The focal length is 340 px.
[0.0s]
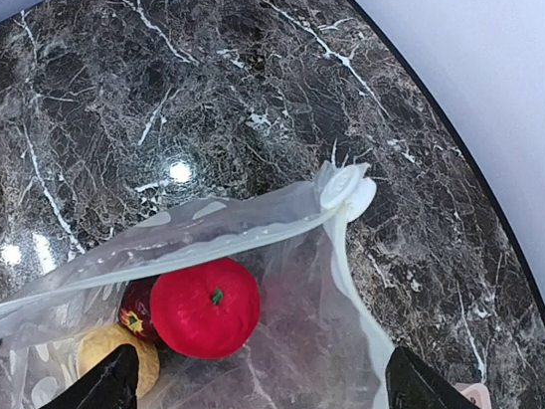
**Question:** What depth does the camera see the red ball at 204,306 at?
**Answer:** Looks like 20.1 cm.

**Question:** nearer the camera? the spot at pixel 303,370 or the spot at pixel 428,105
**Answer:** The spot at pixel 303,370, by the look of it.

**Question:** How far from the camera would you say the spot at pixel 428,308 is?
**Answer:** It's roughly 34.9 cm from the lens.

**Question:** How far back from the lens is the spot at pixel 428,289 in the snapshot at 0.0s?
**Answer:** Approximately 35.6 cm.

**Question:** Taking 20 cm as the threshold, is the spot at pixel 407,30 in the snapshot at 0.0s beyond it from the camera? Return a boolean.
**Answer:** true

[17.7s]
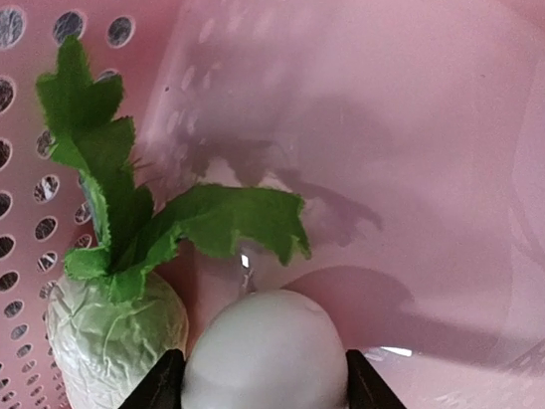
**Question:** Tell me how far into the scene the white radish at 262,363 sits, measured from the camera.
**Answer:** Looks like 7.4 cm.

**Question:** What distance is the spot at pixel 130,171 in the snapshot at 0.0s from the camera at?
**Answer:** Looks like 35.3 cm.

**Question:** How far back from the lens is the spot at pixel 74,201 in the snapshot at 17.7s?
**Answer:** It's about 9.3 cm away.

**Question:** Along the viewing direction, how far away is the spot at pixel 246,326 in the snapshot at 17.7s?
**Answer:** Somewhere near 8.2 cm.

